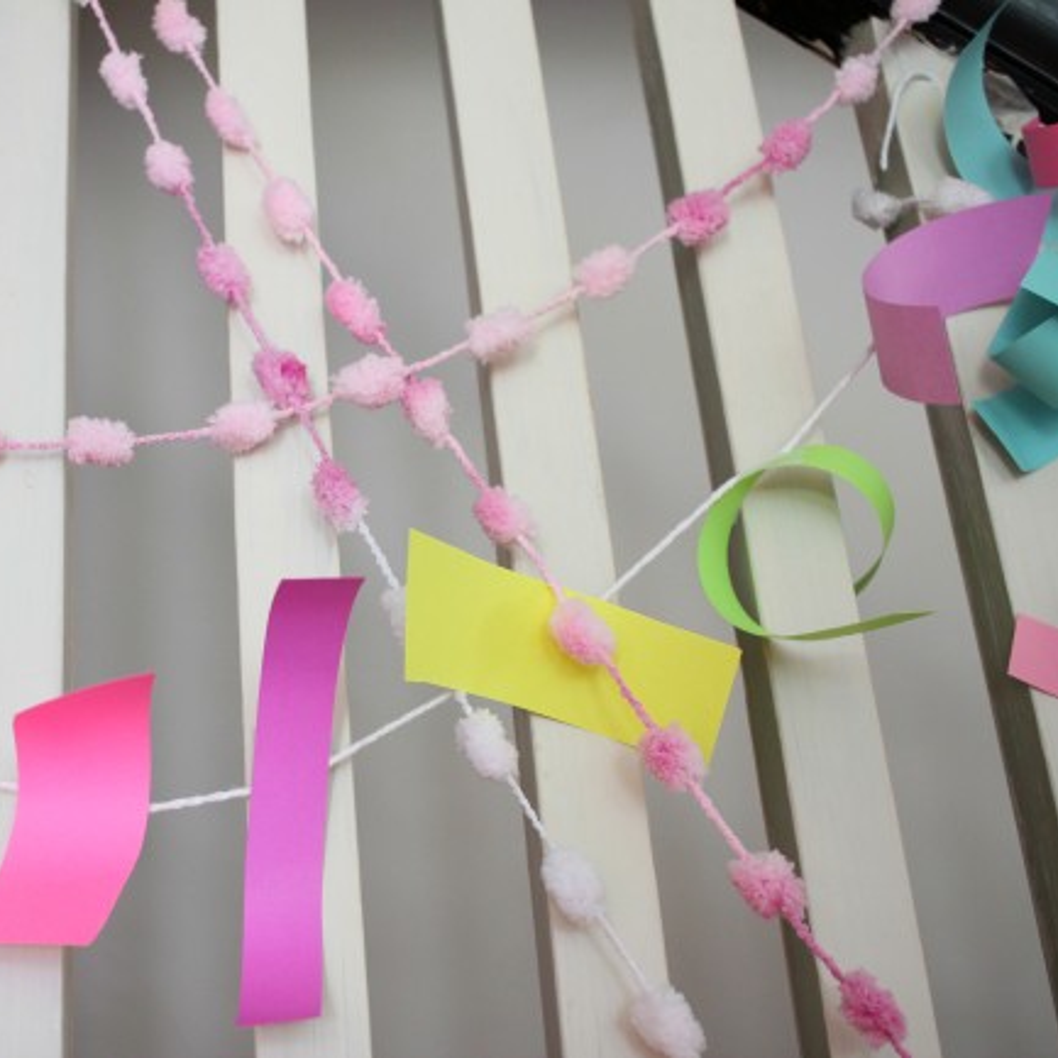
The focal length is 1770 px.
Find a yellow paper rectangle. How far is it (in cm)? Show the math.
Position in the image: (533, 668)
Opposite edges: (406, 602), (724, 707)
Span in pixels = sqrt((724 - 406)^2 + (707 - 602)^2) = 335 px
Real span ≈ 10.1 cm
Depth = focal length * real span / span in pixels = 1770 * 10.1 / 335 = 53.4 cm
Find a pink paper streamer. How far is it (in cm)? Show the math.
Position in the image: (289, 802)
Opposite edges: (269, 1022), (309, 582)
Span in pixels = sqrt((309 - 269)^2 + (1022 - 582)^2) = 442 px
Real span ≈ 13.0 cm
Depth = focal length * real span / span in pixels = 1770 * 13.0 / 442 = 52.1 cm
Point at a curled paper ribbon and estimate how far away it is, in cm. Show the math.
Position in the image: (731, 514)
Opposite edges: (704, 590), (888, 485)
Span in pixels = sqrt((888 - 704)^2 + (590 - 485)^2) = 212 px
Real span ≈ 6.6 cm
Depth = focal length * real span / span in pixels = 1770 * 6.6 / 212 = 55.1 cm
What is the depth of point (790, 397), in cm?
58.3
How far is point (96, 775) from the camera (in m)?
0.527
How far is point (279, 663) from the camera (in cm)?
52.7
